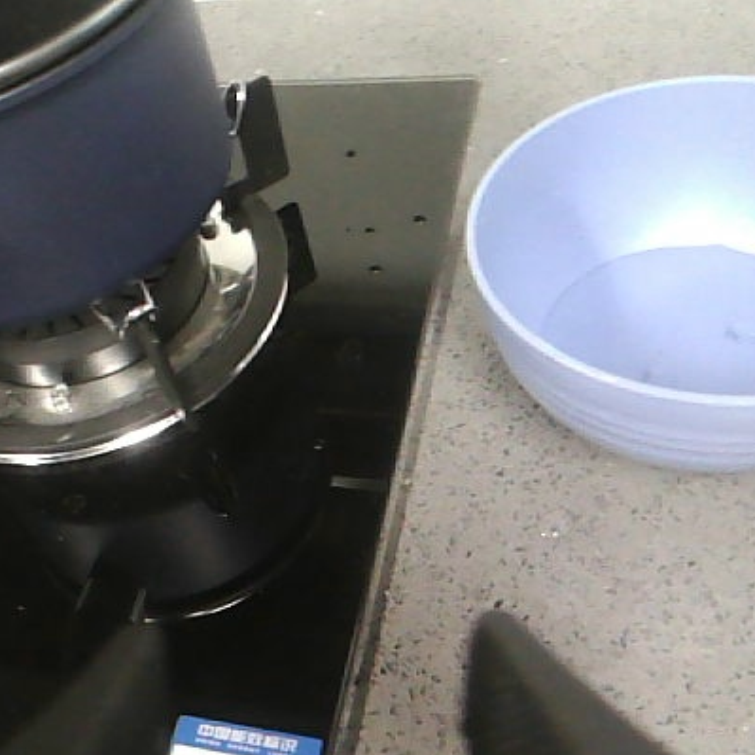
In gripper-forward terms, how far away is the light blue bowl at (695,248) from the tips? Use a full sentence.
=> The remaining forward travel before the fingers are even with the light blue bowl is 0.251 m.
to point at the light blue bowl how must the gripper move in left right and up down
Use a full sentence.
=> In the plane perpendicular to the gripper's axis, the tool must move to align with the light blue bowl by 0.143 m right and 0.013 m up.
